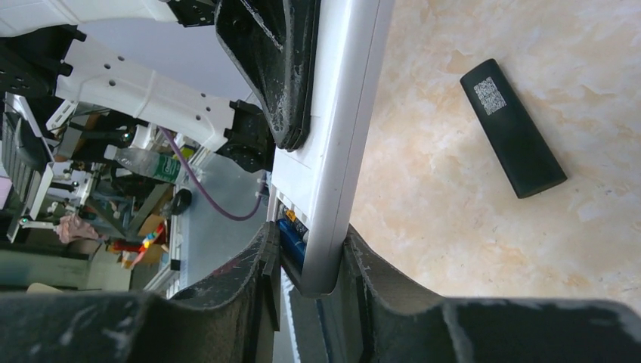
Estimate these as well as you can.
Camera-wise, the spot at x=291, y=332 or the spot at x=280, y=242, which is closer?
The spot at x=280, y=242 is the nearer one.
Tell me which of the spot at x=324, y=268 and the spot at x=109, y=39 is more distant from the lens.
Looks like the spot at x=109, y=39.
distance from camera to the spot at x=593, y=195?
25.6 centimetres from the camera.
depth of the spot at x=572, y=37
Estimated at 30.1 centimetres.
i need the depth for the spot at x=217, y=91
It's 78.6 centimetres away.
